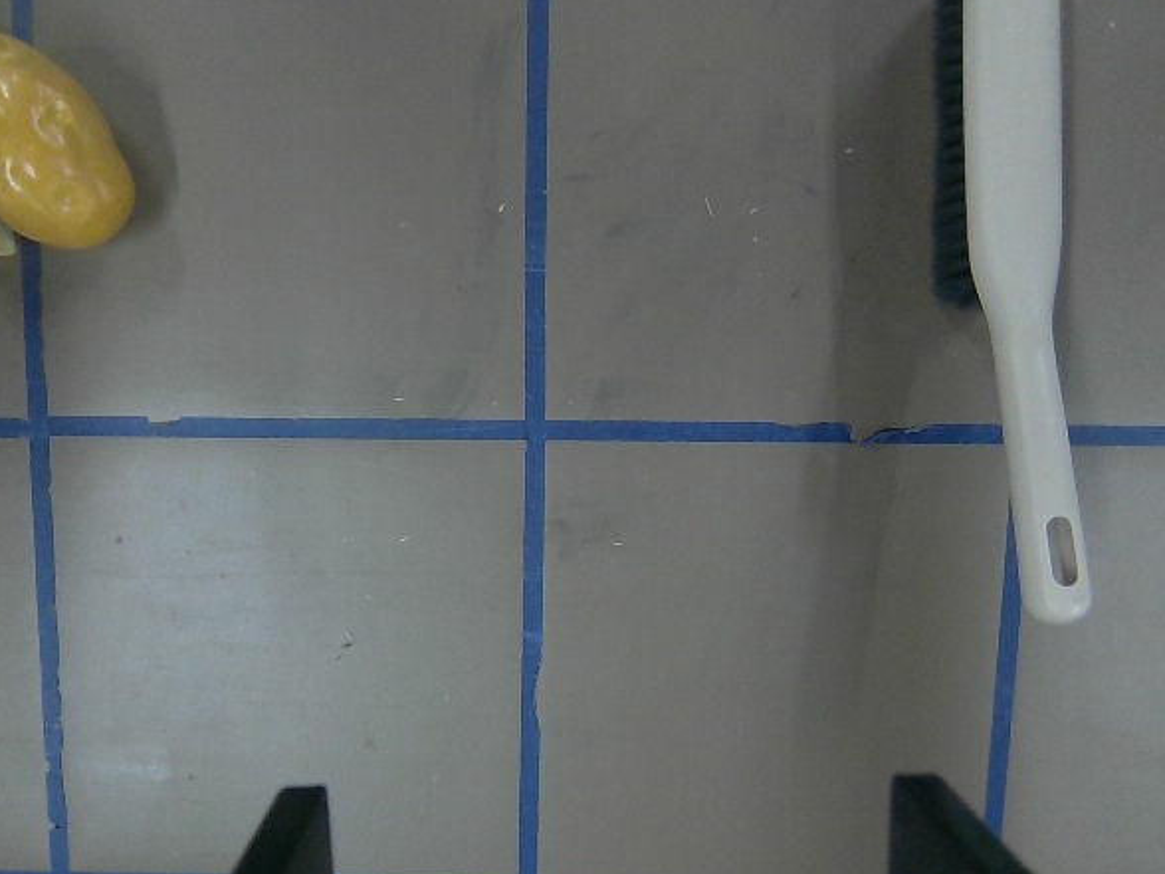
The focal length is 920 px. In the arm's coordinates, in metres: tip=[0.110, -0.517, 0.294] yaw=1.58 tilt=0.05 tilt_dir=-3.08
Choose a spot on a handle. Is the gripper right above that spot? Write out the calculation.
Handle: pixel (1049, 532)
Going straight down, the gripper lands at: (567, 556)
Offset right in the picture ≈ 0.196 m
Offset up in the picture ≈ 0.016 m
Picture right, in the arm's axes = (cos(yaw), sin(yaw)) = (cos(1.58), sin(1.58)) = (-0.009, 1.000)
Picture up, in the arm's axes = (-sin(yaw), cos(yaw)) = (-1.000, -0.009)
Move = offset right × picture right + offset up × picture up = 0.196 × (-0.009, 1.000) + 0.016 × (-1.000, -0.009) = (-0.018, 0.196) m
Target = tip + move = (0.110, -0.517) + (-0.018, 0.196) = (0.092, -0.321) m
Length of the move = √((-0.018)² + 0.196²) = 0.197 m
Lined up (within 0.02 m)? 0.197 ≥ 0.02, so no
